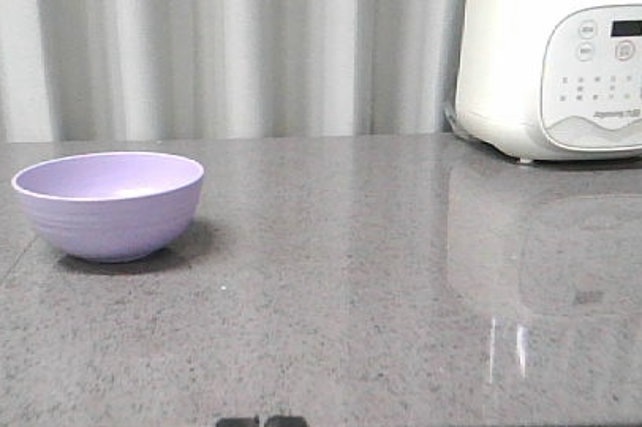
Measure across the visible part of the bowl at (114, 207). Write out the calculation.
Actual size: about 11.3 cm
Opposite edges: (22, 207), (195, 207)
Size in pixels = 195 - 22 = 173 px
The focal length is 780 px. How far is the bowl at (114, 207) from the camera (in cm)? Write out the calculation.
Distance from the camera = focal length * actual size / size in pixels = 780 * 11.3 / 173 = 50.9 cm
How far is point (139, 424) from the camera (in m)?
0.358
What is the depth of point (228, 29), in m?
0.910
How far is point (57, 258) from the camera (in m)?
0.561
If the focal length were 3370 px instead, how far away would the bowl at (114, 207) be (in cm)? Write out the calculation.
Distance from the camera = focal length * actual size / size in pixels = 3370 * 11.3 / 173 = 220.1 cm
